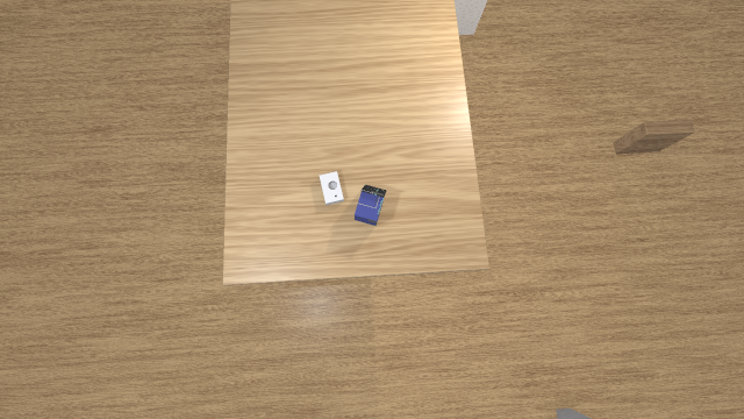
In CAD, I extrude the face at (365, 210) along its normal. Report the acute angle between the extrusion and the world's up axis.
1°
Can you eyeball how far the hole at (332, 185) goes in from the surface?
0.015 m
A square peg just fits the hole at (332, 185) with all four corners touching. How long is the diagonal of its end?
0.026 m
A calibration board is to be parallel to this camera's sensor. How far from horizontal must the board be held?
14°
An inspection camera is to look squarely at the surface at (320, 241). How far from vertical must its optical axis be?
0°
